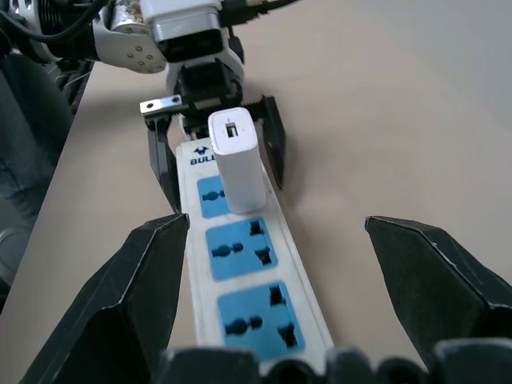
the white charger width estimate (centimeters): 2
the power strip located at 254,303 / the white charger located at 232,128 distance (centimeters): 9
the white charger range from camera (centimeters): 17
